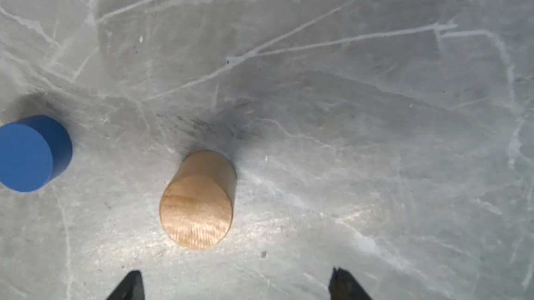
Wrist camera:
Prompt: How far is the blue short cylinder at x=30, y=145 away from the tan cylinder at x=197, y=197? Use a full sentence.
Response: A string stretched from the blue short cylinder at x=30, y=145 to the tan cylinder at x=197, y=197 would measure 7.8 centimetres.

Prompt: Tell me how wide the tan cylinder at x=197, y=197 is. Use a full sentence.
Response: From the image, the width of the tan cylinder at x=197, y=197 is estimated at 2.8 centimetres.

Prompt: How far is the blue short cylinder at x=30, y=145 from me, looking through this camera? Use a full sentence.
Response: In this image, the depth of the blue short cylinder at x=30, y=145 is roughly 13.6 centimetres.

